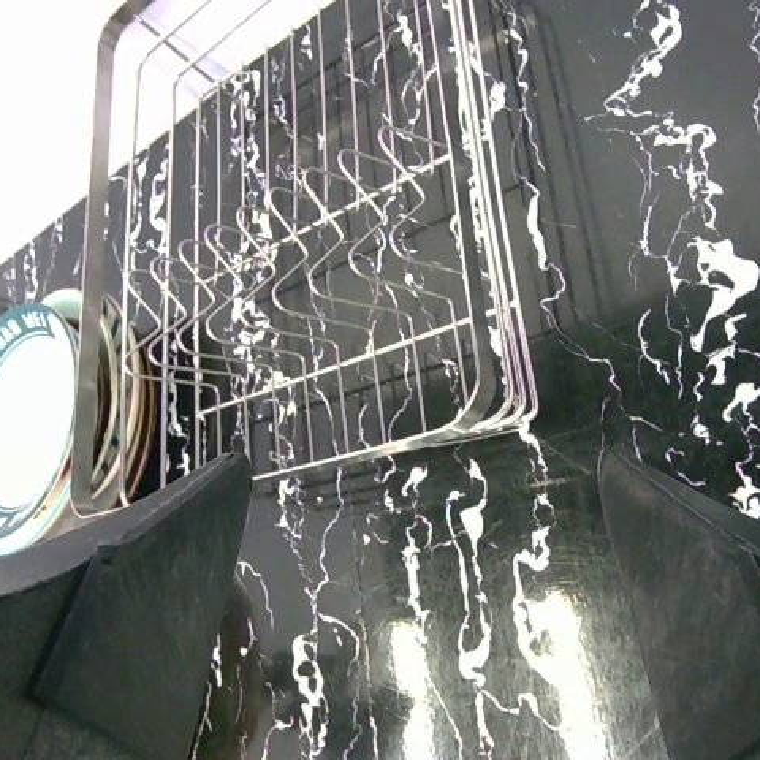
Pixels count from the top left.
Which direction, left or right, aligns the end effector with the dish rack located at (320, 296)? left
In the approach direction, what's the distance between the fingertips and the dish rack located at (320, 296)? 26.1 cm
